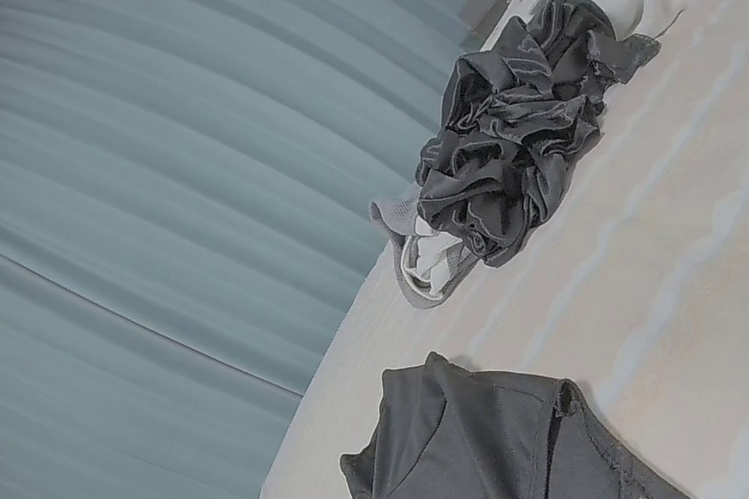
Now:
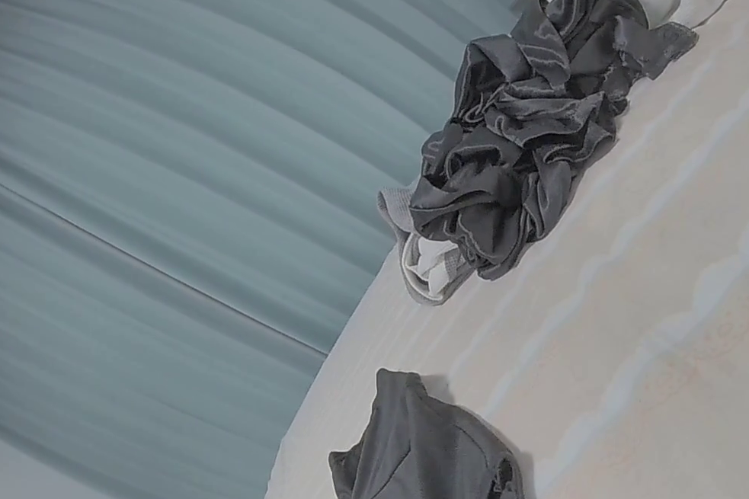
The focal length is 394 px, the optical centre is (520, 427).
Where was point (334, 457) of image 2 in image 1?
[346, 460]
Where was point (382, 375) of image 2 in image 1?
[388, 375]
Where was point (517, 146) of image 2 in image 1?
[515, 143]
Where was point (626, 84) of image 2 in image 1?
[600, 90]
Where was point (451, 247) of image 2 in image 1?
[453, 242]
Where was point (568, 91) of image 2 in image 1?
[554, 95]
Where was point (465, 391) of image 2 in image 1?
[491, 359]
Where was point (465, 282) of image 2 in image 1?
[467, 275]
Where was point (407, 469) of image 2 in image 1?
[441, 440]
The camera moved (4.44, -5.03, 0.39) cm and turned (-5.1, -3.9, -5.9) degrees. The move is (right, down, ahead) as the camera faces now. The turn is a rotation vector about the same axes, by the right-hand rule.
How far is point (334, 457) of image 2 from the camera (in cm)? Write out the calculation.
In image 1: (346, 460)
Lens distortion: too large to triangulate
Depth ≈ 39.2 cm
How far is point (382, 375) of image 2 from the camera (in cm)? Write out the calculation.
In image 1: (388, 375)
Lens distortion: small
Corrected for the turn = (388, 375) rotated by (5.1, 3.9, 5.9) degrees = (423, 328)
Disparity in y = 328 - 375 = -47 px
Pixels from centre = 328 - 427 = -99 px
Depth = (focal length * move down - pixels from centre * move ahead) / disparity = (394 * (-5.03) - (-99) * 0.39) / (-47) = (-1981.82 - (-38.61)) / (-47) = -1943.21 / (-47) = 41.3 cm
